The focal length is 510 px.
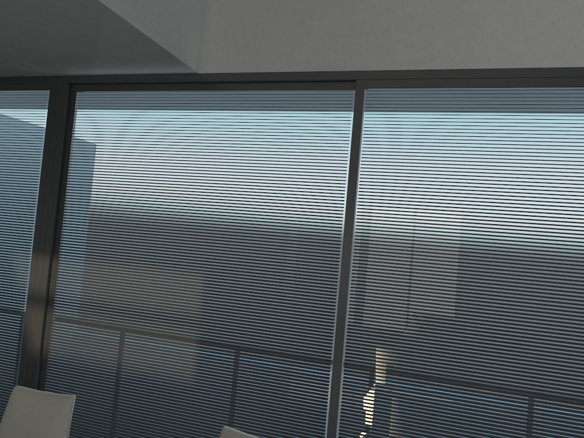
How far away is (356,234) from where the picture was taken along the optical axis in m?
2.73

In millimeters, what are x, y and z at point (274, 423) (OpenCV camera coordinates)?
(-99, 1128, 2789)

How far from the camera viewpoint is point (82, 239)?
3231mm

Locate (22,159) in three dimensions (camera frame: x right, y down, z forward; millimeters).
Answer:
(-1832, -401, 3438)

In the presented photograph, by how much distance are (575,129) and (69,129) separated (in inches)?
118

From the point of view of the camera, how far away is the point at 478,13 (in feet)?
8.58

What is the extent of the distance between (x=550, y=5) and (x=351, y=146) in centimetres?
119

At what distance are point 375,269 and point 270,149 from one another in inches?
36.0

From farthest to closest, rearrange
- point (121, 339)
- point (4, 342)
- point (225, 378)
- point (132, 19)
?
point (4, 342), point (121, 339), point (225, 378), point (132, 19)

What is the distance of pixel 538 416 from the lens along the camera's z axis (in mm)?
2414

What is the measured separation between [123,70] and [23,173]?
1.01 metres

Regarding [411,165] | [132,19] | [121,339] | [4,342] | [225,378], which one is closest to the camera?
[132,19]

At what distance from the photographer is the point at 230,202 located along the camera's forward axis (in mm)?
2962

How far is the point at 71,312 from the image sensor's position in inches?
128

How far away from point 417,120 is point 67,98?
2274 mm

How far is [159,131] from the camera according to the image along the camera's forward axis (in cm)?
316

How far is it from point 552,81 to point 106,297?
110 inches

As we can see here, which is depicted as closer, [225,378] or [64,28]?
[64,28]

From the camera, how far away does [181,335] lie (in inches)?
119

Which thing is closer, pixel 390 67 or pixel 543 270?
pixel 543 270

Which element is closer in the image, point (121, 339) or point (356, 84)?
point (356, 84)

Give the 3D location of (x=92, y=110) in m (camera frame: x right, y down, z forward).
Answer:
(-1.31, -0.71, 3.32)

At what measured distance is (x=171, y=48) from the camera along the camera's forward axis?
2.77 metres
